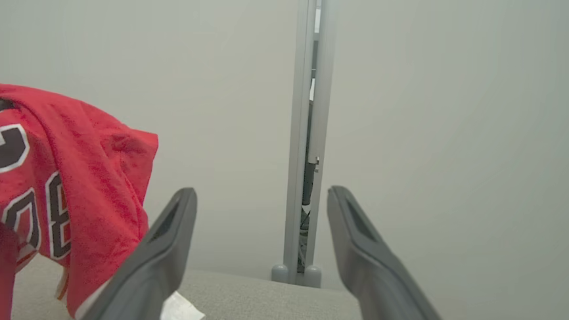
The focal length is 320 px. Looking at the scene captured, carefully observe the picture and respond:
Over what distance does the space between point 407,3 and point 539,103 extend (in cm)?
30.9

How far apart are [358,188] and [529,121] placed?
338 millimetres

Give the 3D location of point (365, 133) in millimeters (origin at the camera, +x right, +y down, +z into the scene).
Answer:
(164, -54, 685)

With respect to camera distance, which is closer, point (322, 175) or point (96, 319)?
point (96, 319)

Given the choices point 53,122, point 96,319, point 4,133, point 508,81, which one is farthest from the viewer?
point 508,81

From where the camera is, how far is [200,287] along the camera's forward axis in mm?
428

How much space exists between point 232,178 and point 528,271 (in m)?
0.652

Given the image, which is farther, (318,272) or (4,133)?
(318,272)

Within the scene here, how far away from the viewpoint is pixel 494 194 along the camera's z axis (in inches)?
26.77

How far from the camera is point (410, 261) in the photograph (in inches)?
28.68

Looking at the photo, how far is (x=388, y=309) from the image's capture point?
6.6 cm

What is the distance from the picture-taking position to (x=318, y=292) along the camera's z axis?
467 millimetres

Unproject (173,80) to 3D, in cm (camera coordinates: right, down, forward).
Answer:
(-24.1, -17.2, 68.4)

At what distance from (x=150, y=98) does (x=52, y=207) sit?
1.842 feet

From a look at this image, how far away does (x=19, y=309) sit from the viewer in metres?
0.334

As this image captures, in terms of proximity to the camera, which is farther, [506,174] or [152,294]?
[506,174]

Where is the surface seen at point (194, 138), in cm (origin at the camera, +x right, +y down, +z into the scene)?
(-20.2, -4.9, 70.6)

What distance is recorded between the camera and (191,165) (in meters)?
0.718

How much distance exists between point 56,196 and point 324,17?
0.594m

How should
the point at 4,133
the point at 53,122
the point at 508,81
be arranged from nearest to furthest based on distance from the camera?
the point at 4,133 → the point at 53,122 → the point at 508,81

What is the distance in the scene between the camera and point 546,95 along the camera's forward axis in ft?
2.080

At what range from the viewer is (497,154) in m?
0.665

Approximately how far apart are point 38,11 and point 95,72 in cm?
18.4
